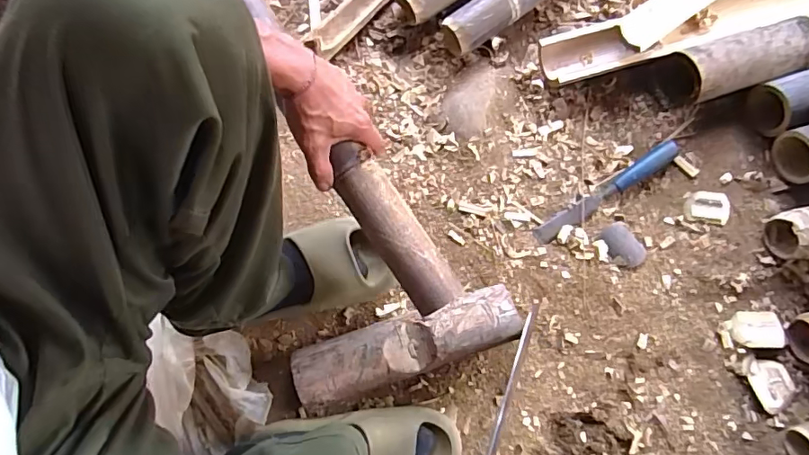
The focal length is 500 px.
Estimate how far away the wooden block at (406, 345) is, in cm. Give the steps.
Edges: (295, 387), (518, 311)
Actual size parallel to the image plane ≈ 28.9 cm
Apparent size = sqrt((518 - 295)^2 + (387 - 311)^2) = 236 px
Depth = focal length * actual size / apparent size = 500 * 28.9 / 236 = 61.2 cm
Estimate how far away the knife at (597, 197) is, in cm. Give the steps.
Edges: (536, 239), (677, 145)
Actual size parallel to the image plane ≈ 23.2 cm
Apparent size = sqrt((677 - 536)^2 + (239 - 145)^2) = 169 px
Depth = focal length * actual size / apparent size = 500 * 23.2 / 169 = 68.6 cm
